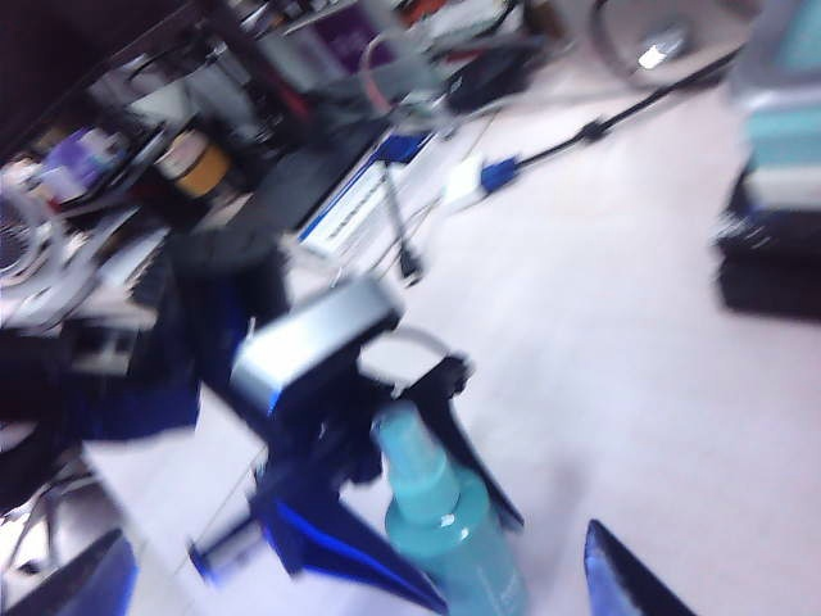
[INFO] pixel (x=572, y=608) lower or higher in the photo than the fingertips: lower
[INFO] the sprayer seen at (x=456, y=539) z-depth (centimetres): 24
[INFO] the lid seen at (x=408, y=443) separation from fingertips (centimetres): 14
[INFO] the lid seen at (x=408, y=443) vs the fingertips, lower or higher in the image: higher
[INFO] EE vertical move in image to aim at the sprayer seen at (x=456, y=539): down
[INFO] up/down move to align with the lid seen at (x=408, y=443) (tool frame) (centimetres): 9 down
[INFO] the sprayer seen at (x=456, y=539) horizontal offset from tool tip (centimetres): 2 to the right
